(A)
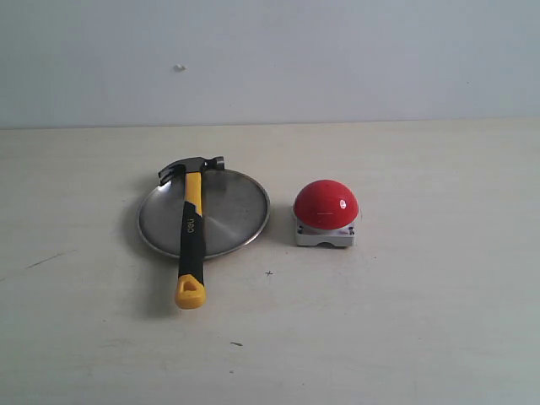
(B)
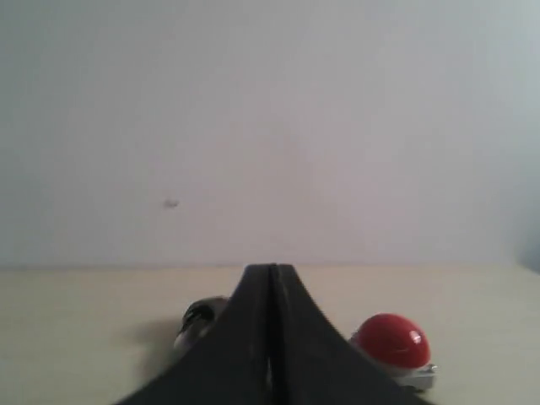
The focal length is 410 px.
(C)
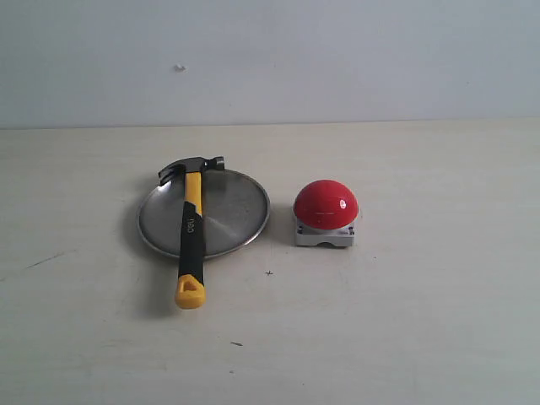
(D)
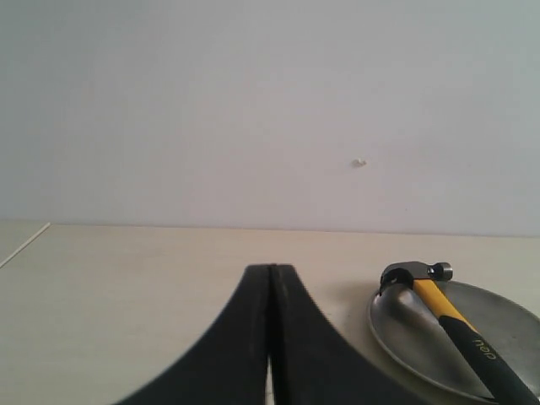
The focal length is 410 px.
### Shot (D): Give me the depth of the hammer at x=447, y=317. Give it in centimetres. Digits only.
43.4

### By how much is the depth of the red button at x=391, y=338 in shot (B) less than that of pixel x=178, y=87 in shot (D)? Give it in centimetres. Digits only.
8.1

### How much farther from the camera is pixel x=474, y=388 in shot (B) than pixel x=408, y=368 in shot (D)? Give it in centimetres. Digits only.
16.3

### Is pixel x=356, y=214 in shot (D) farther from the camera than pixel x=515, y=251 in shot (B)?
Nope.

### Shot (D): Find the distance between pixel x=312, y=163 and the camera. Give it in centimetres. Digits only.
64.8

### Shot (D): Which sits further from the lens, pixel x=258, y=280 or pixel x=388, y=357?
pixel x=388, y=357

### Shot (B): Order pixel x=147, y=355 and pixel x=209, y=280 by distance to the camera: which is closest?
pixel x=147, y=355

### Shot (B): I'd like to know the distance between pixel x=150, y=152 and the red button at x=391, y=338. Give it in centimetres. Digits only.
42.2

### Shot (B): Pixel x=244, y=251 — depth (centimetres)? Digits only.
74.4

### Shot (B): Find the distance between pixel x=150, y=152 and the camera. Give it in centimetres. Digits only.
62.7

